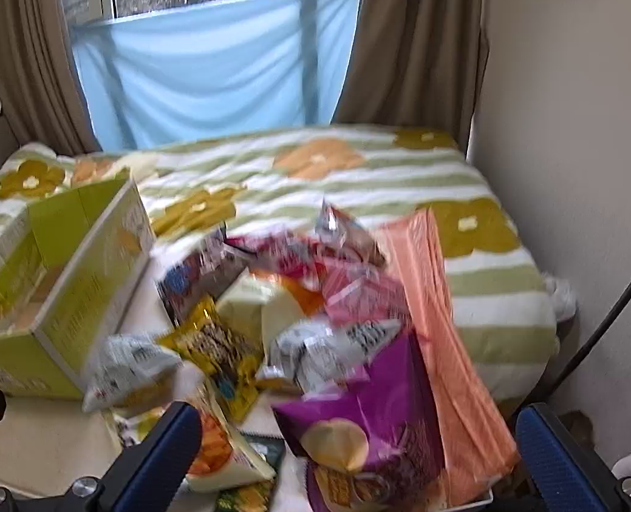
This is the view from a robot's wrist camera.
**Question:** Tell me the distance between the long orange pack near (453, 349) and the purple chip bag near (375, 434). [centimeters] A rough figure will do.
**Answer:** 12

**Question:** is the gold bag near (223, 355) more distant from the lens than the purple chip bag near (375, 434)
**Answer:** Yes

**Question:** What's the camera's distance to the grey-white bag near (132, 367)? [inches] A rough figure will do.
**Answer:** 11

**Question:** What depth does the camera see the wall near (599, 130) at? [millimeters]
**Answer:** 625

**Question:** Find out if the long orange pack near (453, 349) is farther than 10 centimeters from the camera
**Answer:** Yes

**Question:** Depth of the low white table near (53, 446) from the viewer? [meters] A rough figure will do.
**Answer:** 0.29

